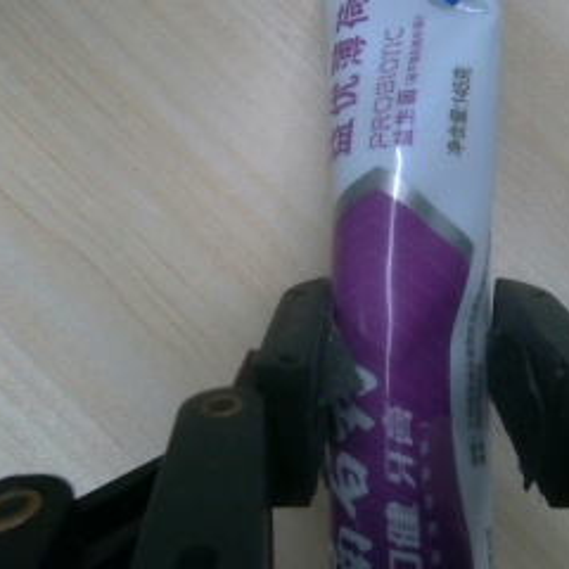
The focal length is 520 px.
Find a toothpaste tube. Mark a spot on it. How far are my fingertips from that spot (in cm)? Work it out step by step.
Where the fingertips would meet: at (405, 314), depth: about 11.2 cm
Toothpaste tube: at (411, 48), depth: about 8.4 cm
Forward = object depth - fingertip depth = 8.4 - 11.2 = -2.8 cm
Right of the fingertips: about -0.1 cm
Down from the fingertips: about -4.5 cm
Distance = sqrt(forward^2 + right^2 + down^2) = sqrt((-2.8)^2 + (-0.1)^2 + (-4.5)^2) = 5.3 cm
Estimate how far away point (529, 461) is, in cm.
7.7
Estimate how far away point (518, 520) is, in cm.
11.7
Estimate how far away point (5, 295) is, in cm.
11.4
